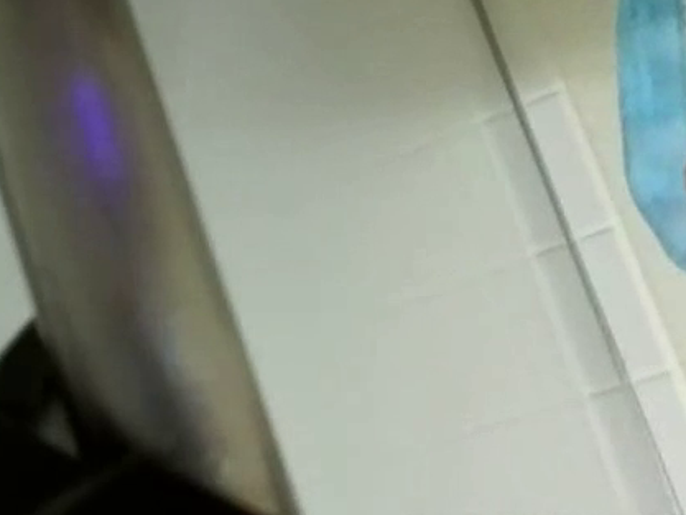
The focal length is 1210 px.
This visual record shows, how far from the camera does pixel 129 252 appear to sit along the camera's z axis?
112 mm

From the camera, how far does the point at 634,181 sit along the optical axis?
42.5 cm

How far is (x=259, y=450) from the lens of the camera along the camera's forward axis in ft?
0.379

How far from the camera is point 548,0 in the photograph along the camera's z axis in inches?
35.95

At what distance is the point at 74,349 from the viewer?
0.112 m

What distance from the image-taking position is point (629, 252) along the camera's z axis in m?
0.915

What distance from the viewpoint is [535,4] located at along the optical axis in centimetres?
91.6
